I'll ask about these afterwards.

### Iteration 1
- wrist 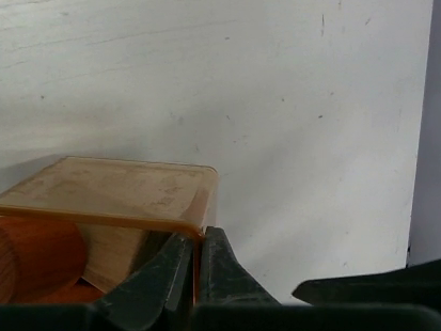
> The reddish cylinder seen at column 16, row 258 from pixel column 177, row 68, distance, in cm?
Measured point to point, the reddish cylinder seen at column 16, row 258 and pixel column 177, row 68 are 14.4cm apart.
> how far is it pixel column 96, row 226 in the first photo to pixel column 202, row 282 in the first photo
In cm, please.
Pixel column 96, row 226 in the first photo and pixel column 202, row 282 in the first photo are 6.5cm apart.
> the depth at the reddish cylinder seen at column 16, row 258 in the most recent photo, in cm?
By my estimate, the reddish cylinder seen at column 16, row 258 in the most recent photo is 12.1cm from the camera.

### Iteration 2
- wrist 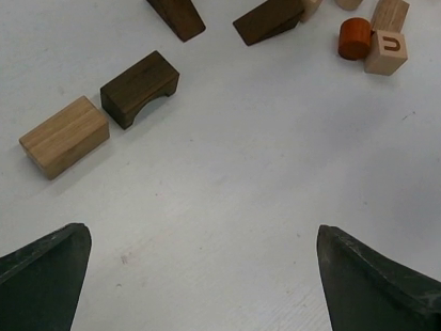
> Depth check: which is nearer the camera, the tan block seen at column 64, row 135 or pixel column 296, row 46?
The tan block seen at column 64, row 135 and pixel column 296, row 46 differ in depth, and the closer of them is the tan block seen at column 64, row 135.
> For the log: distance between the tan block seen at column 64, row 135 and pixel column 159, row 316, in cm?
From the tan block seen at column 64, row 135 to pixel column 159, row 316 it is 15.2cm.
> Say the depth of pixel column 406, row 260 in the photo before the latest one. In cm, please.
From the lens, pixel column 406, row 260 in the photo before the latest one is about 60.9cm away.
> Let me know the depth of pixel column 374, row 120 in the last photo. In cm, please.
The range from the camera to pixel column 374, row 120 in the last photo is 41.1cm.
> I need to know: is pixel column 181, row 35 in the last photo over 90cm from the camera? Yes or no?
no
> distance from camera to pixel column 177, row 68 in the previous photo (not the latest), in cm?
Looking through the camera, pixel column 177, row 68 in the previous photo (not the latest) is about 23.5cm away.
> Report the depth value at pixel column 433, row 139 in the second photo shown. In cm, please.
The scene depth at pixel column 433, row 139 in the second photo shown is 41.9cm.
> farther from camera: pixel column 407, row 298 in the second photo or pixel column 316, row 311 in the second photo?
In terms of distance to the camera, between pixel column 407, row 298 in the second photo and pixel column 316, row 311 in the second photo the larger belongs to pixel column 316, row 311 in the second photo.
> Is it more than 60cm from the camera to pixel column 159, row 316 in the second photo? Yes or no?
no
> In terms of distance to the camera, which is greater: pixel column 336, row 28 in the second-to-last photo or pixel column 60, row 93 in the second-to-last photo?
As for pixel column 336, row 28 in the second-to-last photo and pixel column 60, row 93 in the second-to-last photo, the farther away is pixel column 336, row 28 in the second-to-last photo.
